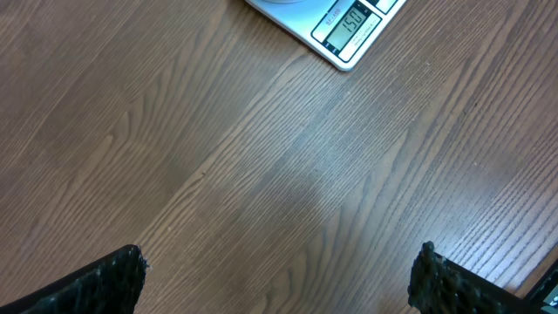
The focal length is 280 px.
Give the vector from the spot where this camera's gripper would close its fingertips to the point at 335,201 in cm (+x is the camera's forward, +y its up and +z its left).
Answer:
(23.6, -1.8, -6.6)

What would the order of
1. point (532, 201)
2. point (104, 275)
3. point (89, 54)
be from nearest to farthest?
point (104, 275), point (532, 201), point (89, 54)

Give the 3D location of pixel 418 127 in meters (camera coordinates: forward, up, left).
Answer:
(0.328, 0.035, -0.162)

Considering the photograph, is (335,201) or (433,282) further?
(335,201)

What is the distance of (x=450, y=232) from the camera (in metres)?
0.315

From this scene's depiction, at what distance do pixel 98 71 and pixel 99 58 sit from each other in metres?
0.019

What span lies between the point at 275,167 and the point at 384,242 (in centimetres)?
15.3

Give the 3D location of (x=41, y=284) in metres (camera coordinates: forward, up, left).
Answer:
(0.360, -0.163, 0.307)

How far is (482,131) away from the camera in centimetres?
32.0

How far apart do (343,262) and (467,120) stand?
216mm

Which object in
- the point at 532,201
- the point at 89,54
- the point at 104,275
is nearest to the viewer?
the point at 104,275

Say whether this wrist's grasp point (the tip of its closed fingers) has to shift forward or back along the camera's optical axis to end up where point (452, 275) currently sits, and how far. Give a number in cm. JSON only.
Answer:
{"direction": "back", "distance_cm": 2.1}

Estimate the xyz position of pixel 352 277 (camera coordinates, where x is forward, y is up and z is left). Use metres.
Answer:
(0.322, -0.137, -0.083)

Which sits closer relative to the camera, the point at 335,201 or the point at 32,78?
the point at 335,201

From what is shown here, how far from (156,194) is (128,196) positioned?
38 millimetres

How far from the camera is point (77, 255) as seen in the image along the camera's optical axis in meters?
0.359

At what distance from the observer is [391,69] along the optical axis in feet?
1.104

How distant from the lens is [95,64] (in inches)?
14.93

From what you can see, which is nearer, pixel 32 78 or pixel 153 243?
pixel 153 243

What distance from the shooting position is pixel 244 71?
355 mm

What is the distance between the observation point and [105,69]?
1.236 feet

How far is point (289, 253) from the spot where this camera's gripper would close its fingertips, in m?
0.249

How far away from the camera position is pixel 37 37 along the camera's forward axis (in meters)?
0.393

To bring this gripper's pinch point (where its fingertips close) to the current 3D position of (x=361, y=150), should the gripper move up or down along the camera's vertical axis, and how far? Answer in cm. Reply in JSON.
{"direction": "up", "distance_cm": 4.2}

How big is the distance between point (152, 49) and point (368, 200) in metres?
0.335

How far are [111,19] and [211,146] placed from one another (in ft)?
0.754

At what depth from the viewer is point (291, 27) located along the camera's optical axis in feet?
1.096
